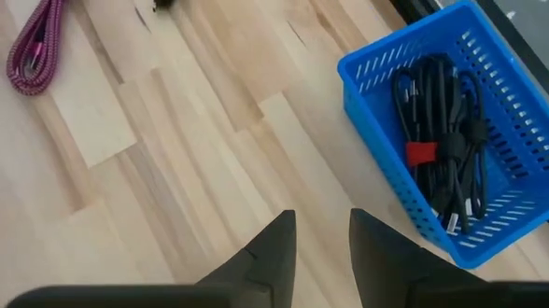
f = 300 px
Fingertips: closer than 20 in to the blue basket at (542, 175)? Yes.
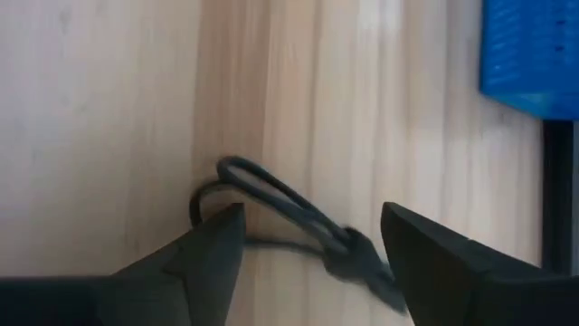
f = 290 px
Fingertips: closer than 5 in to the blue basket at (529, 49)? No.
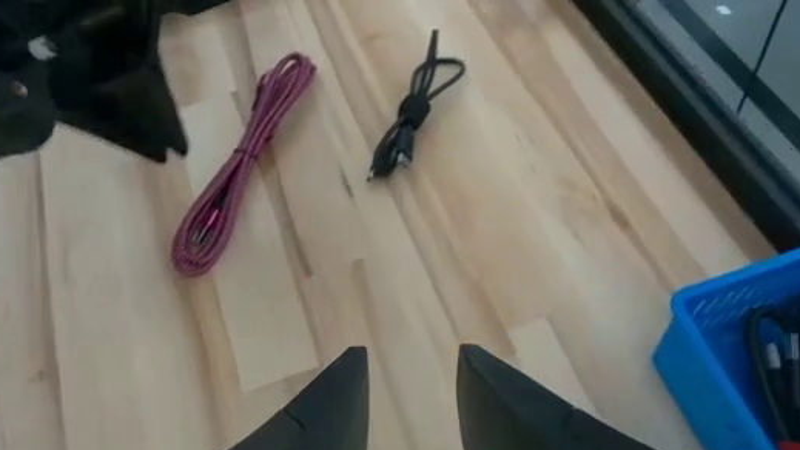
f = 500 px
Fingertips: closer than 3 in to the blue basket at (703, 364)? No.
